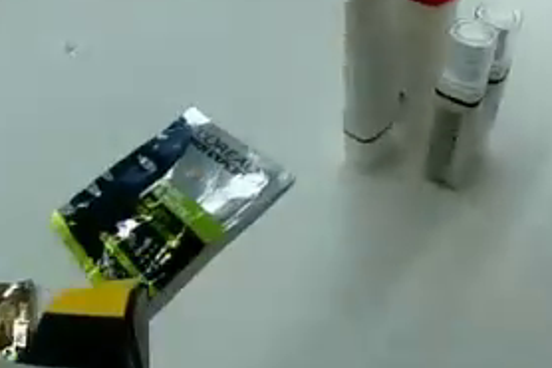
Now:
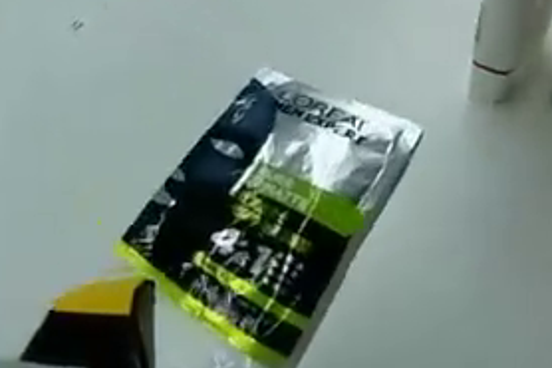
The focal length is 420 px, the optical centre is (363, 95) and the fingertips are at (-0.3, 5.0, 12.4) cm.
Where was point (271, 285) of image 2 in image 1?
[144, 265]
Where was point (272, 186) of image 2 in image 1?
[168, 197]
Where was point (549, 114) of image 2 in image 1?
[418, 184]
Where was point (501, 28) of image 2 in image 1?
[358, 101]
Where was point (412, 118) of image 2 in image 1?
[290, 166]
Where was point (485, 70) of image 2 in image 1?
[350, 136]
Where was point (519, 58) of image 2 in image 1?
[378, 129]
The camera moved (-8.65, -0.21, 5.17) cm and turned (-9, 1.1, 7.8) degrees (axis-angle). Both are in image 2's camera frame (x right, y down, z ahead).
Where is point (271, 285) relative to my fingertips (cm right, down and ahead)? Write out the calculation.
Same point in image 1: (144, 265)
Lens distortion: too large to triangulate
Estimated depth ≈ 19.3 cm
Right of the camera ≈ -4.7 cm
Down from the camera ≈ 9.6 cm
From the fingertips = (right, down, depth) - fingertips = (-4.7, 9.6, 19.3) - (-0.3, 5.0, 12.4) = (-4.4, 4.6, 6.9) cm
Between the fingers? no
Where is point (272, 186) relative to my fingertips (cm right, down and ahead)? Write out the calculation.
Same point in image 1: (168, 197)
Lens distortion: too large to triangulate
Estimated depth ≈ 23.1 cm
Right of the camera ≈ -5.2 cm
Down from the camera ≈ 5.2 cm
From the fingertips = (right, down, depth) - fingertips = (-5.2, 5.2, 23.1) - (-0.3, 5.0, 12.4) = (-4.9, 0.2, 10.7) cm
Between the fingers? no
